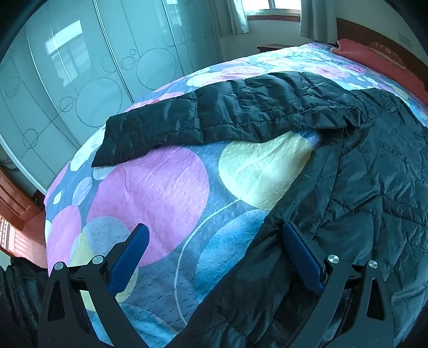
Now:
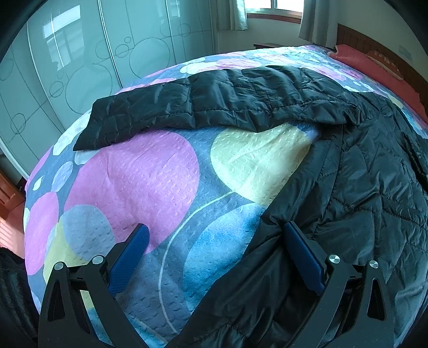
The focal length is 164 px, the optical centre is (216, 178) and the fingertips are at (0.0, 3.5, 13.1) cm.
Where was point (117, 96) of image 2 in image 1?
[128, 113]
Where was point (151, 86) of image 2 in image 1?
[160, 102]
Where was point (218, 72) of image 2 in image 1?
[222, 84]
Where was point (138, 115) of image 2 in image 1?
[150, 133]
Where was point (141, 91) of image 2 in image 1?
[151, 108]
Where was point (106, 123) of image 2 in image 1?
[121, 141]
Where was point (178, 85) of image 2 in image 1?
[185, 100]
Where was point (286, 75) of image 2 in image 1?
[287, 82]
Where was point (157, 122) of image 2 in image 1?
[169, 139]
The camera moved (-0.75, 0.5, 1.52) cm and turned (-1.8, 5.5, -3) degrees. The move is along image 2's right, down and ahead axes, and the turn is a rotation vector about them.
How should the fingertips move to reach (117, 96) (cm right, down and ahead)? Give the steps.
Same point in image 1: (128, 113)
Lens distortion: too large to triangulate
Estimated depth ≈ 20.5 cm
Right of the camera ≈ -16.1 cm
Down from the camera ≈ -13.3 cm
Offset = (right, down, depth) - fingertips = (-16.1, -13.3, 20.5) - (0.0, 3.5, 13.1) = (-16.1, -16.8, 7.4) cm
Between the fingers? no
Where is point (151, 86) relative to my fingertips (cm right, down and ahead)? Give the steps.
Same point in image 1: (160, 102)
Lens distortion: too large to triangulate
Estimated depth ≈ 20.5 cm
Right of the camera ≈ -9.8 cm
Down from the camera ≈ -13.8 cm
Offset = (right, down, depth) - fingertips = (-9.8, -13.8, 20.5) - (0.0, 3.5, 13.1) = (-9.8, -17.3, 7.4) cm
Between the fingers? no
